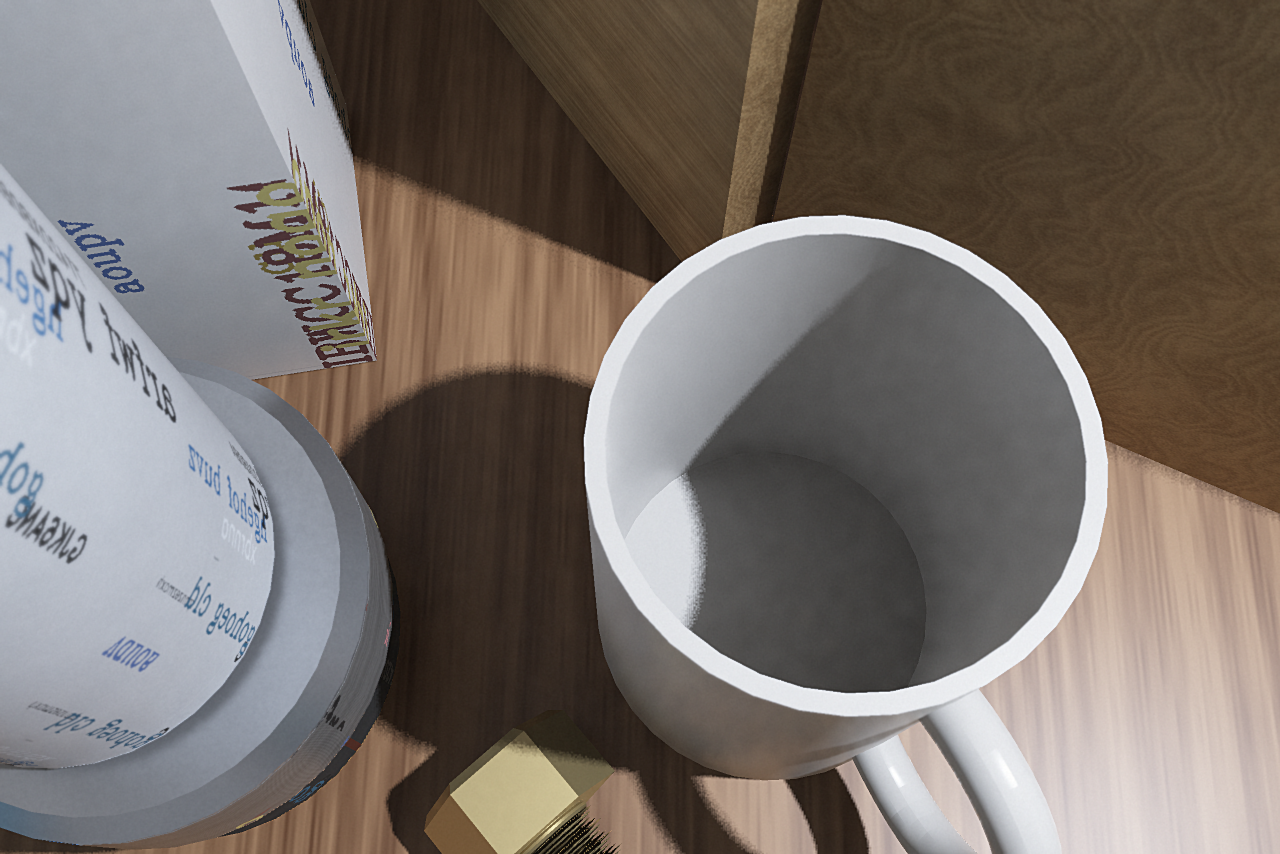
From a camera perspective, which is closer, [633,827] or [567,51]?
[633,827]

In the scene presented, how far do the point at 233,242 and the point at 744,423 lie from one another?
0.356 feet

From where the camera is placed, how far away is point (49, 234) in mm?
149

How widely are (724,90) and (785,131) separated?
2.3 cm

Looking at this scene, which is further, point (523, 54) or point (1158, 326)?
point (523, 54)

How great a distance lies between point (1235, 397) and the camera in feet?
0.896

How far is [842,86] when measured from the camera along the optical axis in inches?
9.34

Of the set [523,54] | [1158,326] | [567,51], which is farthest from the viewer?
[523,54]

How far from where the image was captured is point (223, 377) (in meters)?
0.245

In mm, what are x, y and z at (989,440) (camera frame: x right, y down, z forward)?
(60, 2, 236)

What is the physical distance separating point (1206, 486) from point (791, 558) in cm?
9.8

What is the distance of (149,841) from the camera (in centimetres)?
22.8

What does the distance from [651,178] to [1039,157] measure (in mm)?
102

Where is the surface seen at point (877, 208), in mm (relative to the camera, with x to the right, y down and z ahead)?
(47, -43, 268)

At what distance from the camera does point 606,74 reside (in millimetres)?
295

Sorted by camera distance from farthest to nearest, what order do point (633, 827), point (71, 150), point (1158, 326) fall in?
point (633, 827) → point (1158, 326) → point (71, 150)

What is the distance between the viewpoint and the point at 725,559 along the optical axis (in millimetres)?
301

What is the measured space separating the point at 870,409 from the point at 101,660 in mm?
151

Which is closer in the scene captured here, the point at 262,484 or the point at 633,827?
the point at 262,484

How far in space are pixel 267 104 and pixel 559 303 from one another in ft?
0.368

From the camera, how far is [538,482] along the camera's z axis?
0.311 m

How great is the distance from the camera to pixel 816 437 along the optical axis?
295 mm

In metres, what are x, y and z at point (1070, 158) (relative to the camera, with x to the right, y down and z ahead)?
(0.072, -0.045, 0.228)
